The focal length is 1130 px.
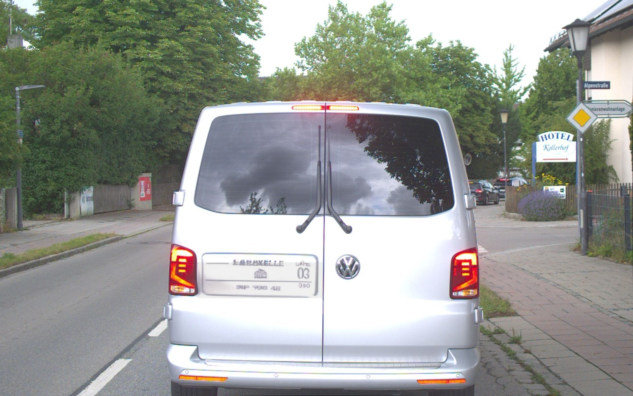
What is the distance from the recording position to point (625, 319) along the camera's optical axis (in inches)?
471

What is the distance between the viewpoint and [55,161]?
3696 cm

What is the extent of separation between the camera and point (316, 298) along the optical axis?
616cm

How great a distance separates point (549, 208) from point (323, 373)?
30490mm

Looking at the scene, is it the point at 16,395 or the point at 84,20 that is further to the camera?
the point at 84,20

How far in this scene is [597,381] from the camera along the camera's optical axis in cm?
852

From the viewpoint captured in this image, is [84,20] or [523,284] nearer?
[523,284]

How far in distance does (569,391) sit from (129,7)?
42.8 metres

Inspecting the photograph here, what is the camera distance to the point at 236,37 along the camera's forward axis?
52828 mm

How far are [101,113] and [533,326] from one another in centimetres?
2670

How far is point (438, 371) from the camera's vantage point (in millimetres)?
6173

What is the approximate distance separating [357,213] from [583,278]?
10.3 meters

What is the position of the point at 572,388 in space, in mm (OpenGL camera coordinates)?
(1913, -1426, -8358)

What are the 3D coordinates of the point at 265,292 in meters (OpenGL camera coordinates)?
(-0.27, -0.54, -6.20)

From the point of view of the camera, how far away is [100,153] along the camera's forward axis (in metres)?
37.7

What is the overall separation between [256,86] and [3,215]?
2465 cm

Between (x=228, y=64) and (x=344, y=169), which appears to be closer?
(x=344, y=169)

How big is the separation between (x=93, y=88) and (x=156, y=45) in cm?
1289

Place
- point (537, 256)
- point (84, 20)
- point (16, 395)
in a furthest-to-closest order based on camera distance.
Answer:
point (84, 20) > point (537, 256) > point (16, 395)

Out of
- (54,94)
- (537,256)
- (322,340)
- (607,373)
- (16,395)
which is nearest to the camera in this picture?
(322,340)

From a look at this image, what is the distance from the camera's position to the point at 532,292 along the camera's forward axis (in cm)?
1425

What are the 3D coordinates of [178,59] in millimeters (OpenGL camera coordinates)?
(-5848, 5720, -48494)

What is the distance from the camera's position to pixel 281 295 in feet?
20.3
